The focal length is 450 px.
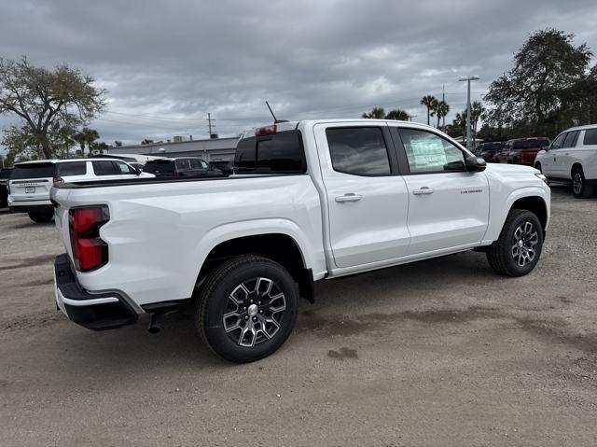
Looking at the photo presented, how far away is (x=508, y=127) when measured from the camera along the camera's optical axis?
38.3m

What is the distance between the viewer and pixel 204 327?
3.19m

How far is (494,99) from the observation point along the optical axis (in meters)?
38.1

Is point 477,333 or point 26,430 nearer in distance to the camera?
point 26,430

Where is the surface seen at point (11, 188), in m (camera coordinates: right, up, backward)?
(-7.16, 0.89, -11.16)

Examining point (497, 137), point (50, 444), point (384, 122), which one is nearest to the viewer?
point (50, 444)

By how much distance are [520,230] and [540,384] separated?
263 centimetres

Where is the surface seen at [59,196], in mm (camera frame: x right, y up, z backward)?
(-1638, 185, -3061)

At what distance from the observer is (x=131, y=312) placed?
116 inches

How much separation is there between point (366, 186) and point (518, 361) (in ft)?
6.03

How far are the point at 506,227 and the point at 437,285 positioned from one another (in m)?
1.03

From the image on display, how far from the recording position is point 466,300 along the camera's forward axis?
4668 mm

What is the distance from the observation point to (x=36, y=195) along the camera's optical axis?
11008 mm

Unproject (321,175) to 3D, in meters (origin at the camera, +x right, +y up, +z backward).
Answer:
(0.20, 0.41, -3.82)

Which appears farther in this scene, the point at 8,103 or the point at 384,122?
the point at 8,103

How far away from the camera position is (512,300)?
4613 mm

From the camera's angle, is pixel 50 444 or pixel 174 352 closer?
pixel 50 444

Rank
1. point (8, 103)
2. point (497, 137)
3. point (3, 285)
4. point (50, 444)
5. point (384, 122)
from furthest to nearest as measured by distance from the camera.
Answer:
point (497, 137)
point (8, 103)
point (3, 285)
point (384, 122)
point (50, 444)

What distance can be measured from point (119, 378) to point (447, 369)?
2433 millimetres

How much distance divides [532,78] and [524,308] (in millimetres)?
37926

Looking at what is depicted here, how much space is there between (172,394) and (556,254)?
5.62 metres

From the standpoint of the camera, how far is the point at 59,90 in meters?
31.6

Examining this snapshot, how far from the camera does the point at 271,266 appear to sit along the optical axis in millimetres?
3439
